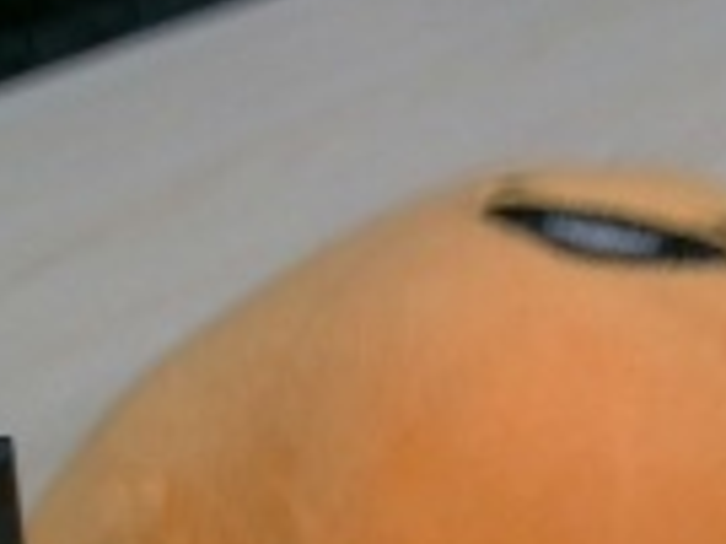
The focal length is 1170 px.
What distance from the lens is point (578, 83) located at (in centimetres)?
38.1

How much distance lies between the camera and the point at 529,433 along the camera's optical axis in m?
0.095

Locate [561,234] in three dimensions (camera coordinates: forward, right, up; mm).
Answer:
(118, 20, 4)

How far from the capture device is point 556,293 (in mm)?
108

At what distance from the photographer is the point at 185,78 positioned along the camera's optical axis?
419 millimetres

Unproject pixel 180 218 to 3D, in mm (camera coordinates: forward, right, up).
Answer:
(343, -52, 15)

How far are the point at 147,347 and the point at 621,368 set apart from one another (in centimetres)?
21.0

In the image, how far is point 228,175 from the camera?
361 mm

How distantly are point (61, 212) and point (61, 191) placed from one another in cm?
1.2

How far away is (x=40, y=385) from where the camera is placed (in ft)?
0.949

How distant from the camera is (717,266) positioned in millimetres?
100

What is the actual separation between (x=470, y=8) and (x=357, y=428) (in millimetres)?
358

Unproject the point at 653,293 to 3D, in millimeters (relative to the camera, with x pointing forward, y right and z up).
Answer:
(107, 27, -2)

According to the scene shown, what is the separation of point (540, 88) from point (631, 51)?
3.8 cm

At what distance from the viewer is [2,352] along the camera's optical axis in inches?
11.90

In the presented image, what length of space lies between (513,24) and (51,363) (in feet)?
0.701

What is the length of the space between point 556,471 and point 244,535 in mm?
28

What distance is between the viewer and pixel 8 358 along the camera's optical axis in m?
0.299
